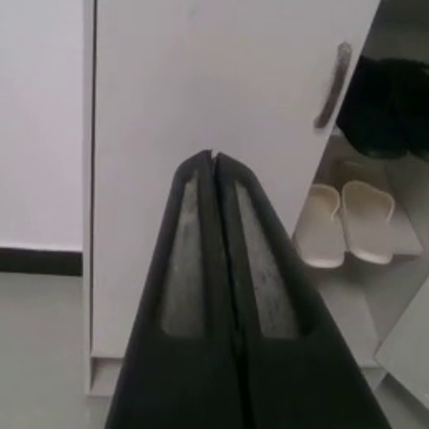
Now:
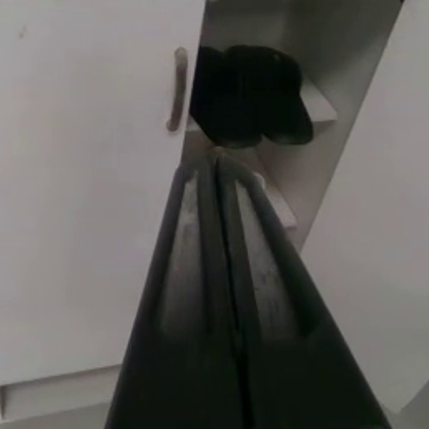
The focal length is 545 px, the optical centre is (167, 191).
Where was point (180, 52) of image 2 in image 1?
[343, 47]
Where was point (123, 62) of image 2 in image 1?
[285, 51]
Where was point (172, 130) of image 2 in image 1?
[319, 127]
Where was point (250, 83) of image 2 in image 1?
[400, 97]
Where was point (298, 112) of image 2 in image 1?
out of view
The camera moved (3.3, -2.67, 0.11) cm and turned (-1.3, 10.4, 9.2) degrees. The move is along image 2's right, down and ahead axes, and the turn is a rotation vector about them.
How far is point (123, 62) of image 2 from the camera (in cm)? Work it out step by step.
In image 1: (285, 51)
Lens distortion: small
Without the rotation = (285, 51) rotated by (1.3, -10.4, -9.2) degrees = (161, 31)
Parallax in x = 161 - 123 = 38 px
Pixels from centre = 161 - 167 = -6 px
Depth = (focal length × move right - pixels from centre × move ahead) / parallax = (545 × 3.3 - (-6) × 0.11) / 38 = (1798.5 - (-0.66)) / 38 = 1799.16 / 38 = 47.3 cm
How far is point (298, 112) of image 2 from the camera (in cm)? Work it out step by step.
In image 1: out of view, so can't triangulate
Depth ≈ 66.6 cm
